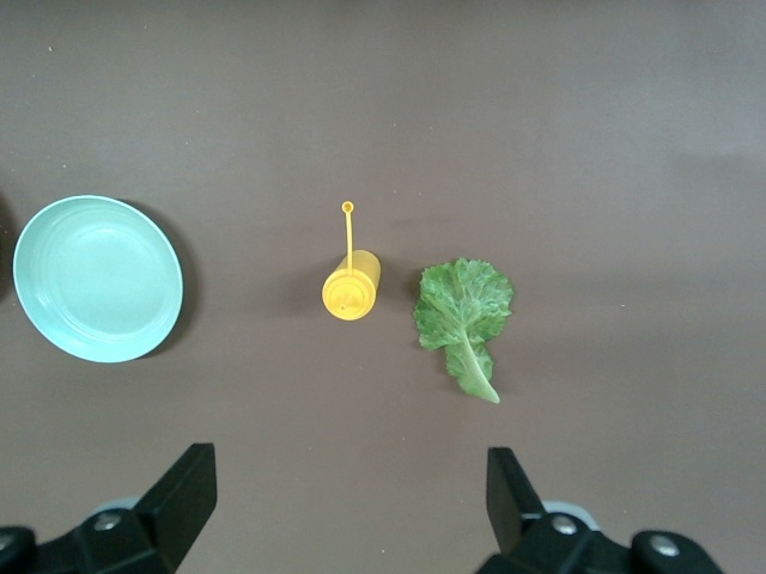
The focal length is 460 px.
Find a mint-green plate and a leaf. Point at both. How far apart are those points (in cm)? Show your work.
Mint-green plate: at (97, 269), depth ≈ 55.3 cm
Leaf: at (463, 304), depth ≈ 53.7 cm
Offset across the image ≈ 43.9 cm
Depth offset = 55.3 − 53.7 = 1.6 cm
Distance = √(offset across the image² + depth offset²) = √(43.9² + 1.6²) = 43.9 cm
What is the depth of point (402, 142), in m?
0.52
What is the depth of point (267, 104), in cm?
51.6
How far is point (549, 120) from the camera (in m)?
0.51
